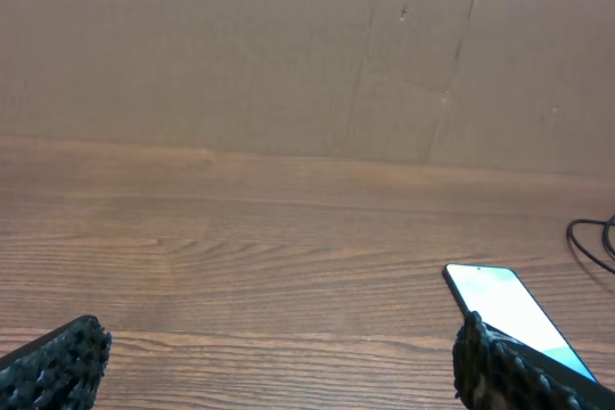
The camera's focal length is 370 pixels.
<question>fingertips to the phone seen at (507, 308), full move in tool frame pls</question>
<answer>Right by 0.207 m; down by 0.164 m; forward by 0.195 m.</answer>
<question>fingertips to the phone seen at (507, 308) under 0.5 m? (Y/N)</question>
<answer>Y.</answer>
